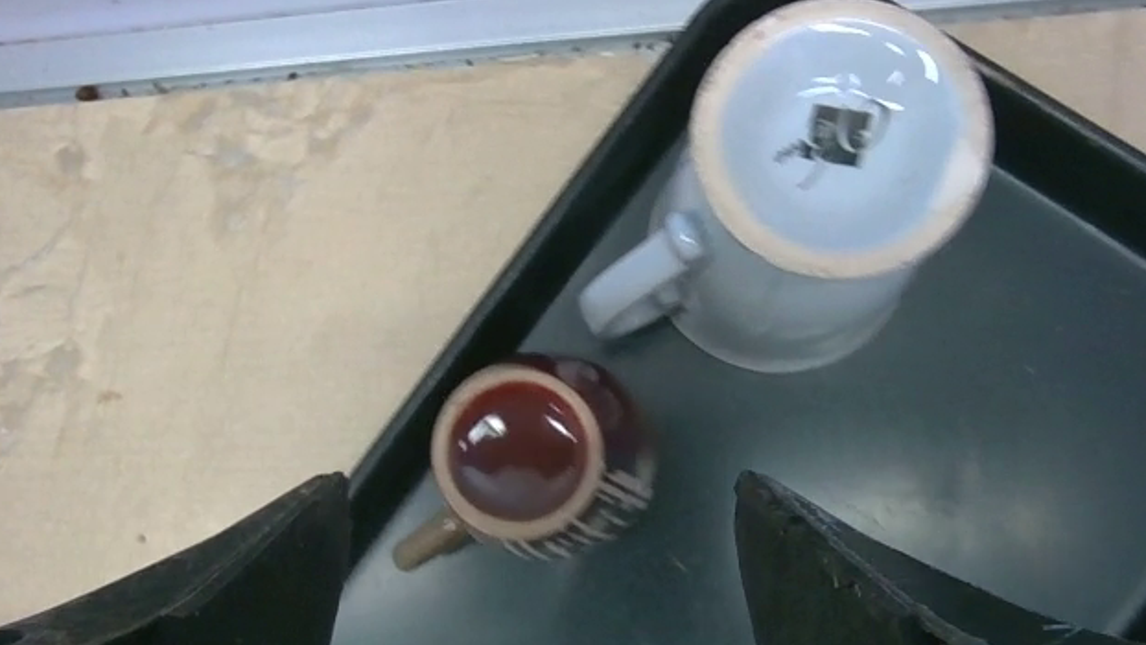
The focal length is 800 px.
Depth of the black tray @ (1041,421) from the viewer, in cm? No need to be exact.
26 cm
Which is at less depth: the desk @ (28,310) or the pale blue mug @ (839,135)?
the pale blue mug
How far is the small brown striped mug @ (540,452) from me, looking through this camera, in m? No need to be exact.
0.19 m
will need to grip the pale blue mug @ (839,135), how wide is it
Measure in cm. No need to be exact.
6 cm
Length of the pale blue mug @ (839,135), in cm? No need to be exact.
12 cm
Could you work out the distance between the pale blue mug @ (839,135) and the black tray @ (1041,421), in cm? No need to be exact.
14 cm
